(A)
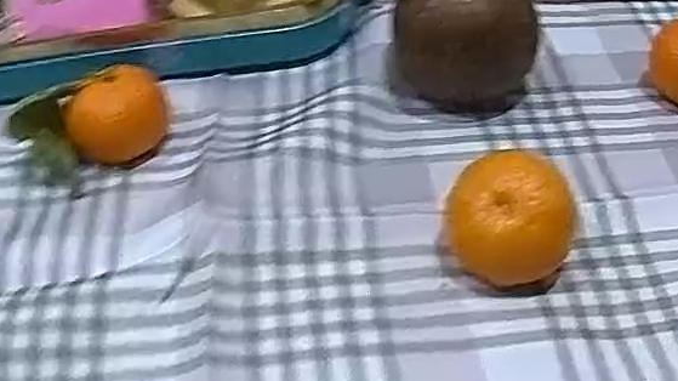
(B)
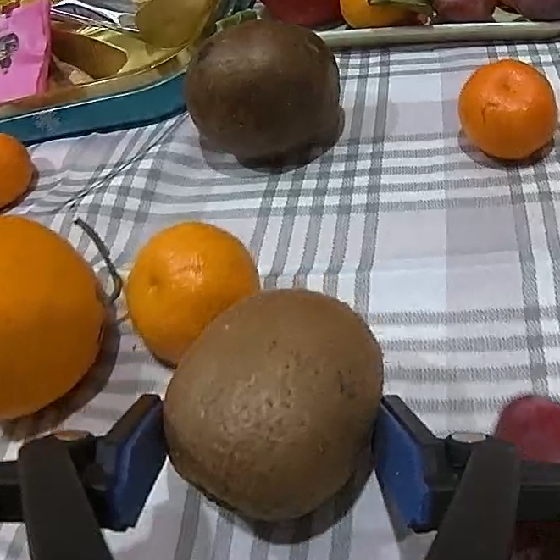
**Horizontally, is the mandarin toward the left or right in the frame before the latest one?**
right

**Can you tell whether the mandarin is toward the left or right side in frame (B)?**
left

